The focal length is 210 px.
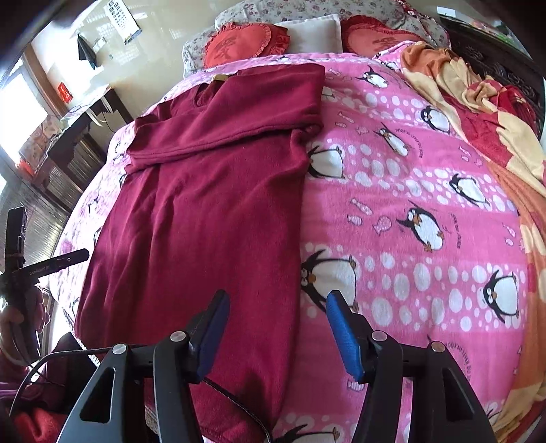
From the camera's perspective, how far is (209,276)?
178 mm

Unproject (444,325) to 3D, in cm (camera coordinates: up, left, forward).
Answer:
(-7.4, -15.0, 13.0)

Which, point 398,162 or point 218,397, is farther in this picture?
point 398,162

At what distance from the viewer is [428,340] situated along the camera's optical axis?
12.7 cm

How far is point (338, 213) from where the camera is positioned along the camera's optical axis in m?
0.18

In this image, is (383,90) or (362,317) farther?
(383,90)

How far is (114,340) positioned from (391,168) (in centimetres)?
35.9

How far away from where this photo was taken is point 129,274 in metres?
0.20

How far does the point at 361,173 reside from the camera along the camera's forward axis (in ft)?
0.67

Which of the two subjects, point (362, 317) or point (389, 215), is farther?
point (389, 215)

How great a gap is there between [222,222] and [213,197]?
0.147 feet

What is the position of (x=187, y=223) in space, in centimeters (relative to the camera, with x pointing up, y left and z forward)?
(2.1, 9.6, 21.8)

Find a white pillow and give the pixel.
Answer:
[314,32]

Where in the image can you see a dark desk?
[78, 136]

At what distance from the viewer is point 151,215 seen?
0.25m

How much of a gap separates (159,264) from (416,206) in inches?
10.79

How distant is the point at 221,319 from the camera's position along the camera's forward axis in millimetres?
102

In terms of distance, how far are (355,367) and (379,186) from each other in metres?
0.18

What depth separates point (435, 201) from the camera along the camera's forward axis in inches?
6.96
